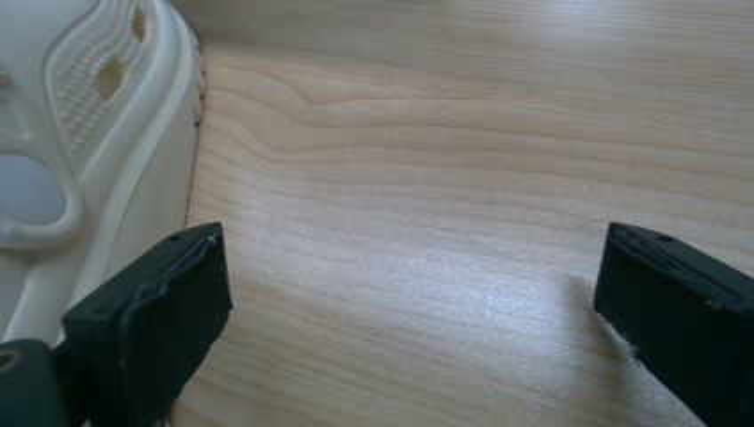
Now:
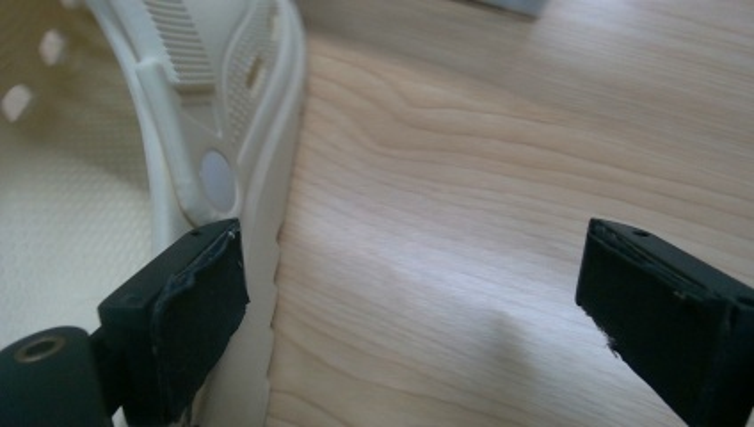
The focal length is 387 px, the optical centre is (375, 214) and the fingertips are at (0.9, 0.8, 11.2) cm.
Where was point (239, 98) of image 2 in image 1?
[80, 102]
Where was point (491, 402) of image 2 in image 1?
out of view
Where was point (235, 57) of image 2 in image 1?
[70, 57]
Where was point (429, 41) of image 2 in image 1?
[332, 33]
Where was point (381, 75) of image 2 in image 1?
[279, 76]
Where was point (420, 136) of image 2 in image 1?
[321, 134]
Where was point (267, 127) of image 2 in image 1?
[136, 136]
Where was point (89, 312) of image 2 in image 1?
out of view
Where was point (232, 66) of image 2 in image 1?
[64, 66]
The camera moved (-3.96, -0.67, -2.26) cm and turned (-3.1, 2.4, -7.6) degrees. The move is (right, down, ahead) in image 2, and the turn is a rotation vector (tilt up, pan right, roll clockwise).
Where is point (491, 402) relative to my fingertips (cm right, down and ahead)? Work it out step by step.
In image 1: out of view, so can't triangulate
Depth by eye ≈ 12.2 cm
Right of the camera = (x - centre x) * depth / focal length = (491 - 375) * 12.2 / 387 = 3.7 cm
Down from the camera = (y - centre y) * depth / focal length = (402 - 214) * 12.2 / 387 = 5.9 cm
Offset = (right, down, depth) - fingertips = (3.7, 5.9, 12.2) - (0.9, 0.8, 11.2) = (2.8, 5.1, 1.0) cm
Between the fingers? no
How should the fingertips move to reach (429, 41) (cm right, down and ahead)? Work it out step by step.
In image 1: (332, 33)
Lens distortion: small
Without the rotation = (332, 33) rotated by (3.1, -2.4, 7.6) degrees = (341, 1)
Parallax in x = 341 - 429 = -88 px
Pixels from centre = 341 - 375 = -34 px
Depth = (focal length * move right - pixels from centre * move ahead) / parallax = (387 * (-3.96) - (-34) * (-2.26)) / (-88) = (-1532.52 - 76.84) / (-88) = -1609.36 / (-88) = 18.3 cm
Right of the camera = (x - centre x) * depth / focal length = (429 - 375) * 18.3 / 387 = 2.6 cm
Down from the camera = (y - centre y) * depth / focal length = (41 - 214) * 18.3 / 387 = -8.2 cm
Offset = (right, down, depth) - fingertips = (2.6, -8.2, 18.3) - (0.9, 0.8, 11.2) = (1.7, -9.0, 7.1) cm
Between the fingers? no
